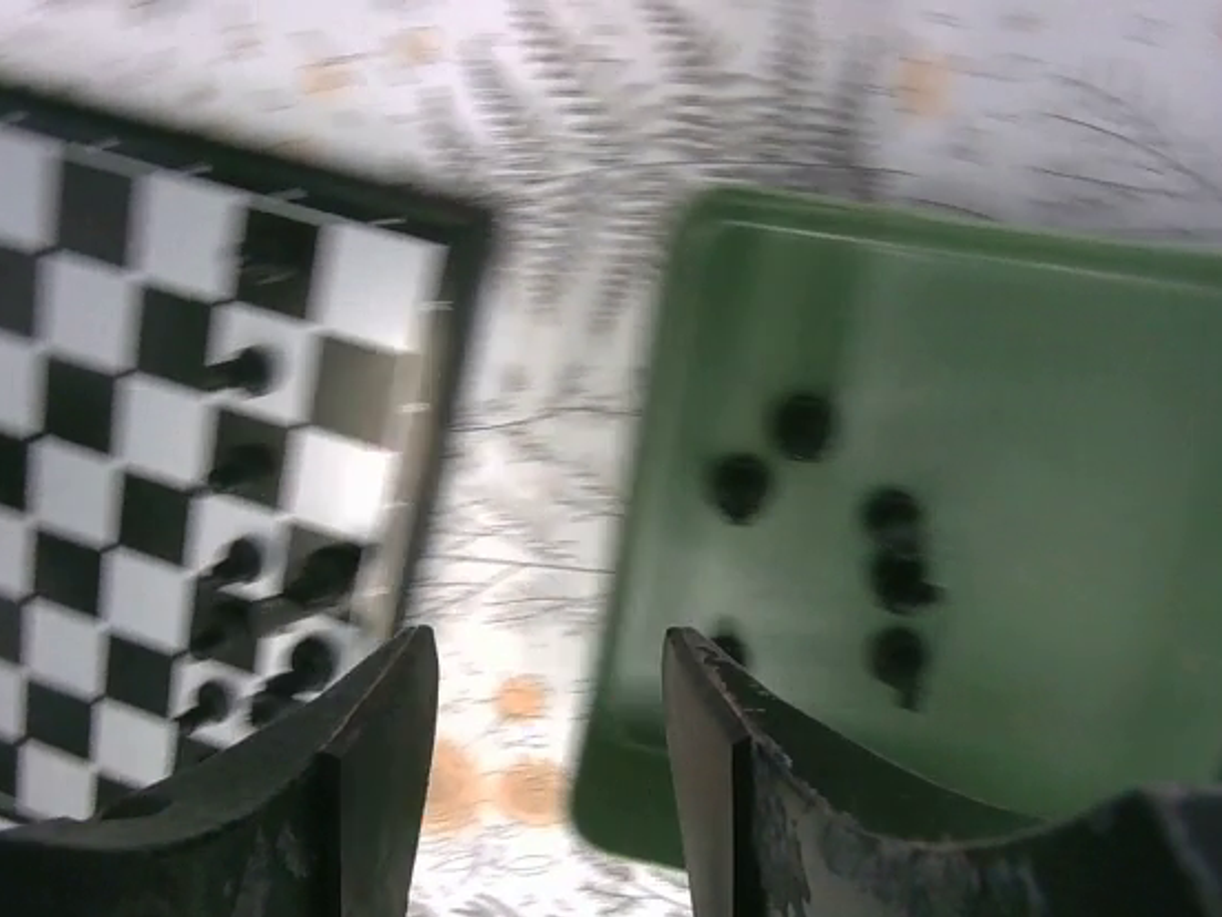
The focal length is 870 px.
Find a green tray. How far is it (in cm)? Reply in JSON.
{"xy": [946, 459], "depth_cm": 25.7}
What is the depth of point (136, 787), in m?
0.334
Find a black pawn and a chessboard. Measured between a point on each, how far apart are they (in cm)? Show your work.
Black pawn: at (246, 371), depth ≈ 27.2 cm
Chessboard: at (149, 364), depth ≈ 28.2 cm
Gap in the image plane ≈ 3.6 cm
Depth gap = 28.2 − 27.2 = 1.0 cm
Distance = √(gap in the image plane² + depth gap²) = √(3.6² + 1.0²) = 3.7 cm
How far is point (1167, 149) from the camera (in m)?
0.225
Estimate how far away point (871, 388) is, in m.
0.255
